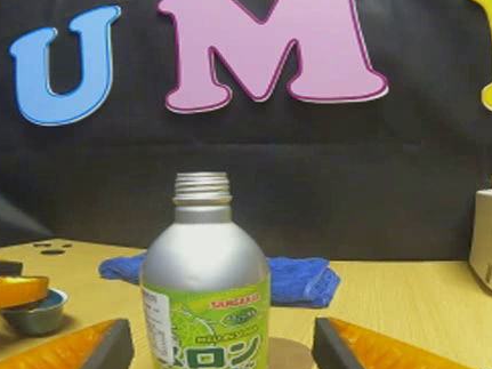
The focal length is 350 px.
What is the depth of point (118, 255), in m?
0.672
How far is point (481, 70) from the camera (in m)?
0.409
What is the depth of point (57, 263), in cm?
60.6
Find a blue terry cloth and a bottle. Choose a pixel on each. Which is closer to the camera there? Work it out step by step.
Blue terry cloth: at (304, 278), depth ≈ 44.4 cm
Bottle: at (202, 272), depth ≈ 16.5 cm
Compare the depths: 16.5 < 44.4
Closer to the camera: bottle
